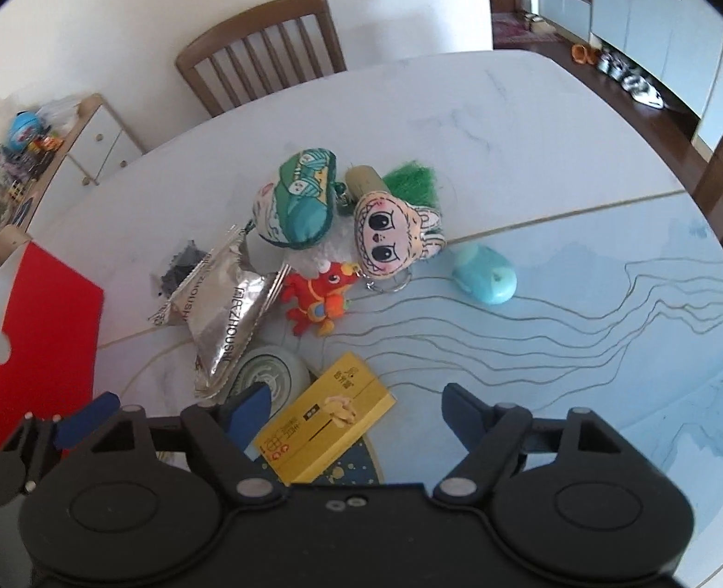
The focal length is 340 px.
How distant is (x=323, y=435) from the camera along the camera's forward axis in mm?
152

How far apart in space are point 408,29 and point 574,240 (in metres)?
1.01

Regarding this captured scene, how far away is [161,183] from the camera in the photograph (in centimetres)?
34.9

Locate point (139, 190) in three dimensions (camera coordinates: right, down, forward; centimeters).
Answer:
(-28.1, -13.5, 36.0)

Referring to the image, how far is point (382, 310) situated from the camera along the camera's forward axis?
20.8 cm

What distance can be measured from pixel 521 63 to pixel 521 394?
1.215 ft

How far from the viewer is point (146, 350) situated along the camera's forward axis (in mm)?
240

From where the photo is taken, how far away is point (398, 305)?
20.7 centimetres

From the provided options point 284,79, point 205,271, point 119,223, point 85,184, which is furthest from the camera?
point 284,79

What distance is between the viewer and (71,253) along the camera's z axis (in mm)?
357

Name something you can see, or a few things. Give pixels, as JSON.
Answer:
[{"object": "floor", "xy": [621, 96]}]

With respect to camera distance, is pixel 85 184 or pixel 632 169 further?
pixel 85 184

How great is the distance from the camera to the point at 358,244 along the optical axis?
201 millimetres

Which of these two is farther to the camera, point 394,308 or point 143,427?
point 394,308

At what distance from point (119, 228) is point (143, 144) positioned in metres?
0.91

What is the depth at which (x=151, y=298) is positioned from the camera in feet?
0.87

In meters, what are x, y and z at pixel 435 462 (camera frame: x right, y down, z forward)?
(0.039, 0.087, 0.161)

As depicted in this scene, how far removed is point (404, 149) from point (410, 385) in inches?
7.50
